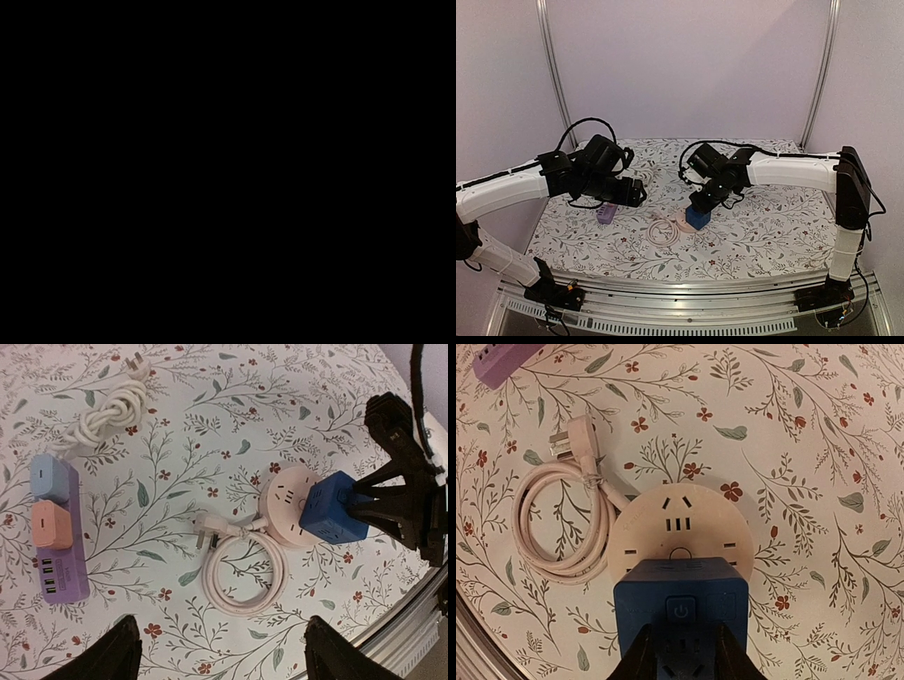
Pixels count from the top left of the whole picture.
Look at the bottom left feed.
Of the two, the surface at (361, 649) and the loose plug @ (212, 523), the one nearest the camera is the loose plug @ (212, 523).
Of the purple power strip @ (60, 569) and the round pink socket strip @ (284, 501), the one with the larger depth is the round pink socket strip.
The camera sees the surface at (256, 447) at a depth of 32 cm.
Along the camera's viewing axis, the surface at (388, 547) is 33 cm out.
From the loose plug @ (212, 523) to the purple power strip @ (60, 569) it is 17 cm.
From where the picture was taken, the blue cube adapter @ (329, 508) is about 22 cm away.
